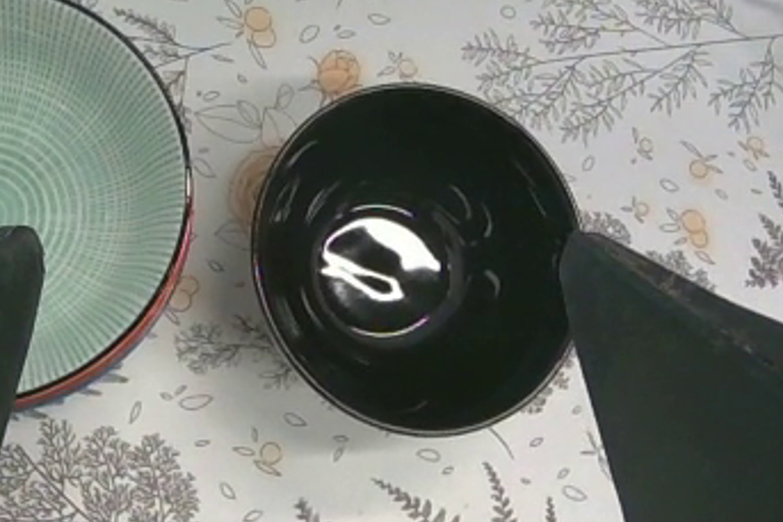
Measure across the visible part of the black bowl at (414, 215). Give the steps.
Real span ~ 11.0 cm
Opposite edges: (415, 87), (415, 431)
Apparent span = 431 - 87 = 344 px
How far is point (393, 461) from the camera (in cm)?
32.2
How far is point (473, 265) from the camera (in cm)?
32.2
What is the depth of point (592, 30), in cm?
39.2
